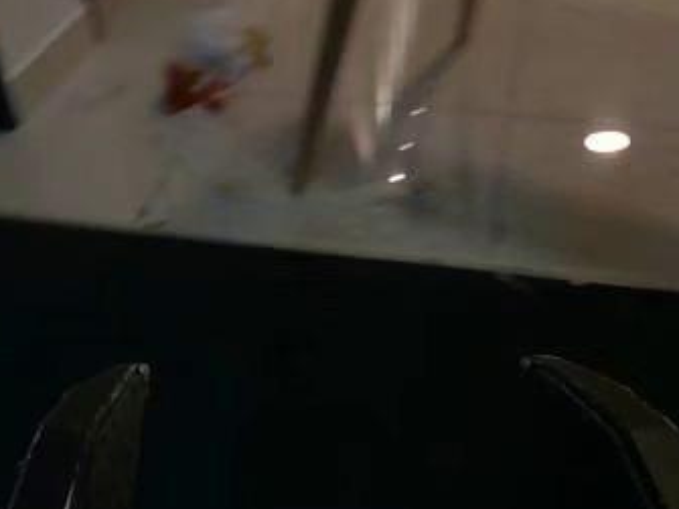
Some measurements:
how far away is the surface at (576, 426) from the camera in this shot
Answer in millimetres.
94 mm
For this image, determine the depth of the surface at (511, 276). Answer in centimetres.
109.6 cm
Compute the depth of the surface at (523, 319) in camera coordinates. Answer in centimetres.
103.6 cm
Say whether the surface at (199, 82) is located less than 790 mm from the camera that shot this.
no
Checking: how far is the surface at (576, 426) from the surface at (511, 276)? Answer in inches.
40.2 in
